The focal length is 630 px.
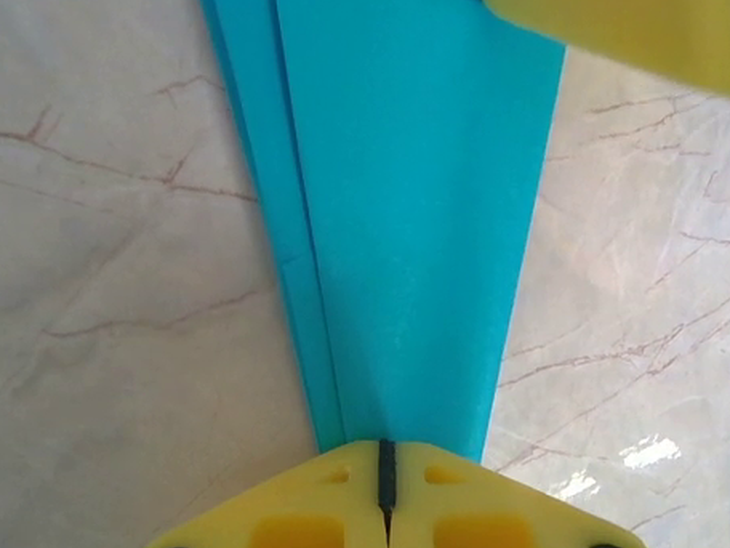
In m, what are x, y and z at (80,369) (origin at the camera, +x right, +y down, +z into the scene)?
(-0.033, 0.011, 0.075)

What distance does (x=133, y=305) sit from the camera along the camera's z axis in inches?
2.95

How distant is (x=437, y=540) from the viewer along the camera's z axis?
6.8cm

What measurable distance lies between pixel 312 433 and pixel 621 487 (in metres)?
0.068

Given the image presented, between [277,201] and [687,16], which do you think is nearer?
[687,16]

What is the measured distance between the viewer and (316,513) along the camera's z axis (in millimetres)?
71

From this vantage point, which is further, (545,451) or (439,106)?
(545,451)

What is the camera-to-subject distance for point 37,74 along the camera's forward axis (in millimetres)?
64

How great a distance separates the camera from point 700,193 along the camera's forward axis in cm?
10.9

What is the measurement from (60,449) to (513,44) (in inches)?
3.06

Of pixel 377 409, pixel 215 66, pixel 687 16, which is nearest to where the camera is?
pixel 687 16

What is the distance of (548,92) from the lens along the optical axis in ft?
0.293

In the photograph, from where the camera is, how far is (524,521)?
0.069m

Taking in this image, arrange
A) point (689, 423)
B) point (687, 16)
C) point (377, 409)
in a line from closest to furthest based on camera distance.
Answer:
point (687, 16)
point (377, 409)
point (689, 423)

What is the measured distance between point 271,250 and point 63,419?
0.103 feet

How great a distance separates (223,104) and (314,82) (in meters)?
0.011

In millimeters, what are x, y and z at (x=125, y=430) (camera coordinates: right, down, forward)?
(-29, 19, 79)

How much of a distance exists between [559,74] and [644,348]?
54mm

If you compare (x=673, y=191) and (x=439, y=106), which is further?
(x=673, y=191)

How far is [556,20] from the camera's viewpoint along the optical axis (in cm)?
6.5

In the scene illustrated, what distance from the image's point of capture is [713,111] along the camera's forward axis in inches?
4.14

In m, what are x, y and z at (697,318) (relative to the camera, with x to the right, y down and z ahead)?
(0.063, 0.008, 0.118)

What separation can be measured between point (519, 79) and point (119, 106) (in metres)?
0.053
